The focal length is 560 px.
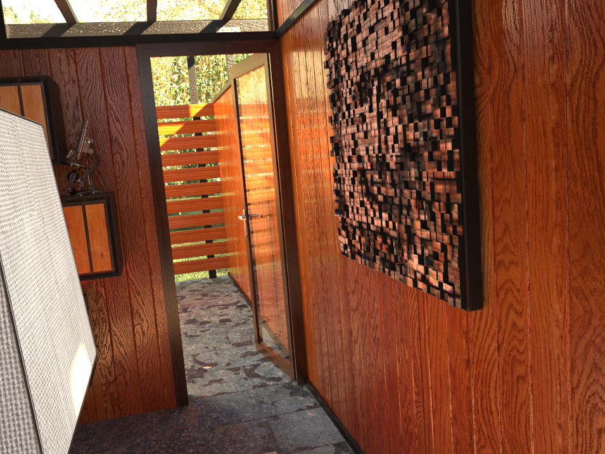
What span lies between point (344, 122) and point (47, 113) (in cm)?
139

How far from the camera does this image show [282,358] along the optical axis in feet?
11.3

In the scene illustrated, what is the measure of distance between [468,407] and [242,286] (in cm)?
414

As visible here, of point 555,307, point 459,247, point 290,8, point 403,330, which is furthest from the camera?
point 290,8

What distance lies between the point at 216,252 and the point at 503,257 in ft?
17.1

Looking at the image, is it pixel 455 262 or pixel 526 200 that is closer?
pixel 526 200

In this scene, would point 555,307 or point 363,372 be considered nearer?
point 555,307

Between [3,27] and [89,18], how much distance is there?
0.40 metres

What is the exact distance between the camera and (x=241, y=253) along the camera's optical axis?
17.3 feet

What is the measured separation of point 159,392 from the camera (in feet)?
9.96

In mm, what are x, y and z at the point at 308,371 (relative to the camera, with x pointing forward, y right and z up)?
(3197, 36, -821)

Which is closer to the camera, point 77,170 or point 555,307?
point 555,307

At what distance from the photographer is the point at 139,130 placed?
2.87m

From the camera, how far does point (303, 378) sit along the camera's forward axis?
3237 millimetres

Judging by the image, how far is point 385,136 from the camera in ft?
5.49

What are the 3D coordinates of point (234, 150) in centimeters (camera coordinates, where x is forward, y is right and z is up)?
(500, -60, 68)

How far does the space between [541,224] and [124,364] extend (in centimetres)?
244

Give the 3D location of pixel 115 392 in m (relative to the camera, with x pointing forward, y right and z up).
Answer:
(2.97, -0.99, -0.88)

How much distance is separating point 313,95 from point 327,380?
140cm

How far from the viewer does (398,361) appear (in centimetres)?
192

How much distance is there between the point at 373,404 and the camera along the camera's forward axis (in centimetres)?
221

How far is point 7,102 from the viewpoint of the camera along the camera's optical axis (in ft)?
7.91

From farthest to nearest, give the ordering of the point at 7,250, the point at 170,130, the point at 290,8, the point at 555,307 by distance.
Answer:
the point at 170,130 > the point at 290,8 > the point at 555,307 > the point at 7,250
